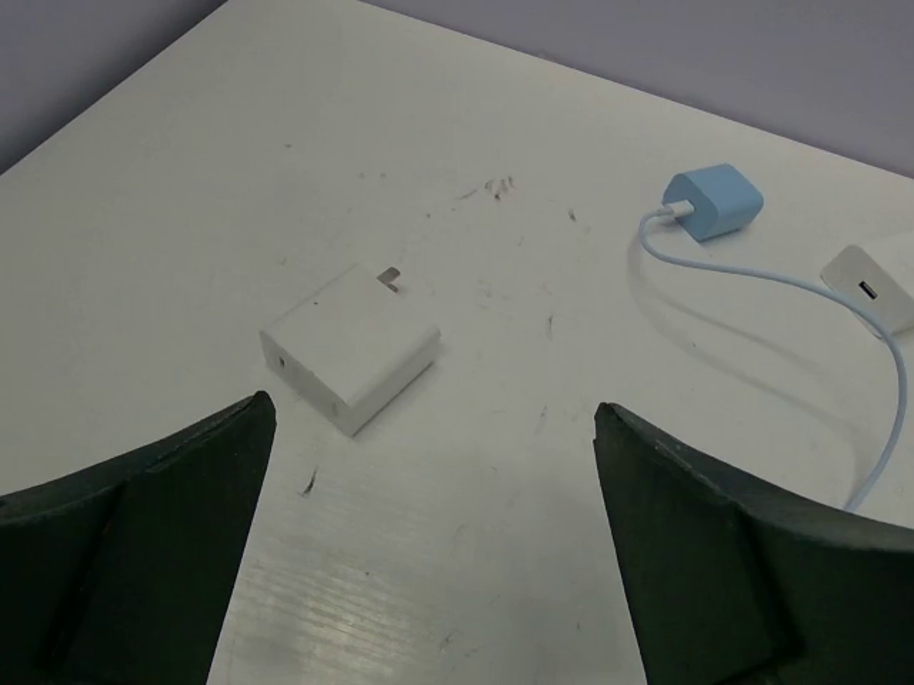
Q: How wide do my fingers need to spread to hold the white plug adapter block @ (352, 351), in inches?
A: ~2.4 inches
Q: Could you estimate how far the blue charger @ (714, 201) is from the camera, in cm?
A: ~33.4 centimetres
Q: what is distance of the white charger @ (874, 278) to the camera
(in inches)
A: ~12.7 inches
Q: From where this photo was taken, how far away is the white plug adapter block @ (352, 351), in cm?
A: ~23.3 centimetres
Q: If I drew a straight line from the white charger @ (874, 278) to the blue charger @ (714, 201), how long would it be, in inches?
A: ~4.0 inches
